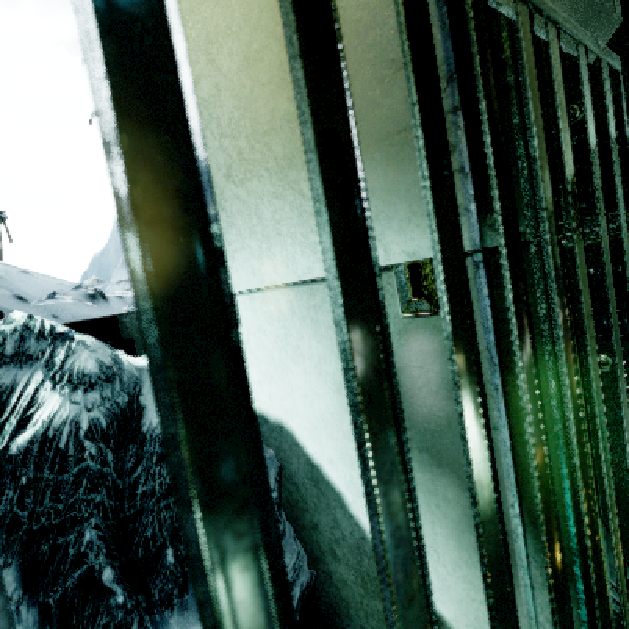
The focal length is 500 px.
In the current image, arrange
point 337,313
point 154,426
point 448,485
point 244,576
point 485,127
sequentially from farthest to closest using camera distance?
point 154,426, point 448,485, point 485,127, point 337,313, point 244,576

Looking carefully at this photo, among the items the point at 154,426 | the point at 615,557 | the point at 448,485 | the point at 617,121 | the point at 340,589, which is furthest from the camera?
the point at 340,589

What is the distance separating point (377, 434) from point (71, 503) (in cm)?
152

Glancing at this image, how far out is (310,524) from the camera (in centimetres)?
214

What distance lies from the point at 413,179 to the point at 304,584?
5.66 ft

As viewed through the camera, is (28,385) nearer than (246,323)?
Yes

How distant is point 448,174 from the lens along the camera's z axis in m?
0.52

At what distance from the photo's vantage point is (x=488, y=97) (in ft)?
1.97

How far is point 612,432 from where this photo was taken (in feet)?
4.02

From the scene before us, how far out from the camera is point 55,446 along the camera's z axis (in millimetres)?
1567

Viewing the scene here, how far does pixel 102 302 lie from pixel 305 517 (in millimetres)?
5723

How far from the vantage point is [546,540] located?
63cm

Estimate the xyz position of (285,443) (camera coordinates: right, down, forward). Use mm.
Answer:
(-122, 559, 2162)

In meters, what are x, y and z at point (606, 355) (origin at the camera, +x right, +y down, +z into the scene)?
(0.73, 0.10, 1.21)

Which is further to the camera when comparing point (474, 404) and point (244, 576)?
point (474, 404)

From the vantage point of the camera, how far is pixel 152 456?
1.74 metres

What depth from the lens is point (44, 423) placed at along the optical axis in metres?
1.56

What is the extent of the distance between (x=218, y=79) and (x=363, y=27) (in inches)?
29.6

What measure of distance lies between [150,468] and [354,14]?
162cm

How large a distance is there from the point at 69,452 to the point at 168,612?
75cm

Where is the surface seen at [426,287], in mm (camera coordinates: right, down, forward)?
(349, -84, 1538)

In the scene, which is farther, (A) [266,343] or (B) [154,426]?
(A) [266,343]

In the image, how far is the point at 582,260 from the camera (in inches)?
31.9
